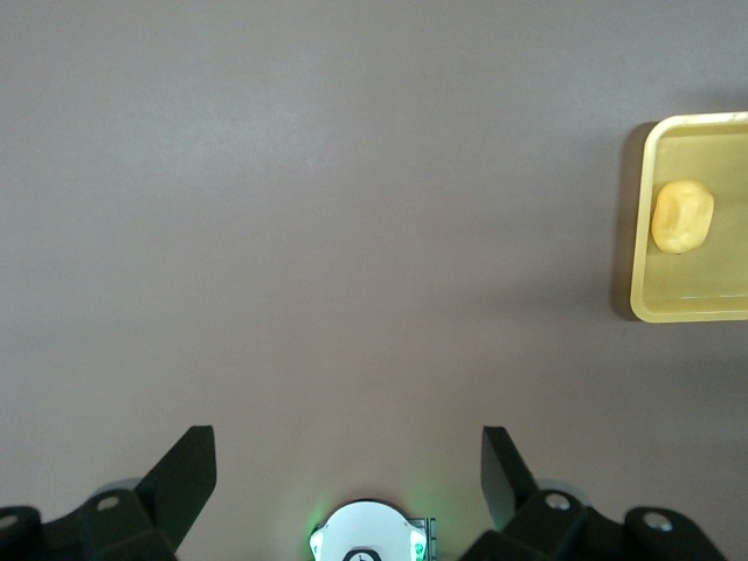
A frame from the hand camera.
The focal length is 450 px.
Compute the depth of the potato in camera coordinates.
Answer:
around 54.6 centimeters
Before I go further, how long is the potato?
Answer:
around 8.9 centimeters
